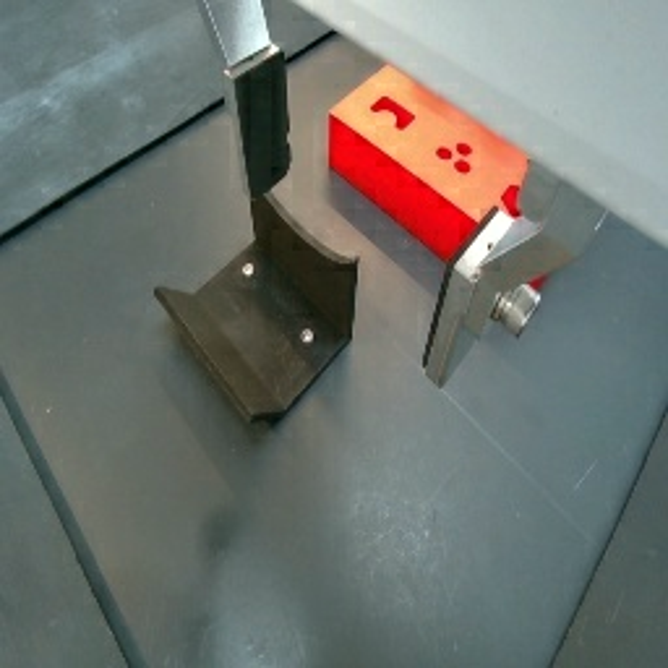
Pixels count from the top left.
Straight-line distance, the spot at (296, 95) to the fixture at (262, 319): 264 millimetres.
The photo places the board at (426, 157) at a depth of 373 millimetres.
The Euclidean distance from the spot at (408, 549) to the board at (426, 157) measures 254 millimetres.
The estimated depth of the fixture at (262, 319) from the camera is 344 millimetres.
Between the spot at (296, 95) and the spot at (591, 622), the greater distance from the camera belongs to the spot at (296, 95).
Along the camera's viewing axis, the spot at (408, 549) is 273 millimetres out.
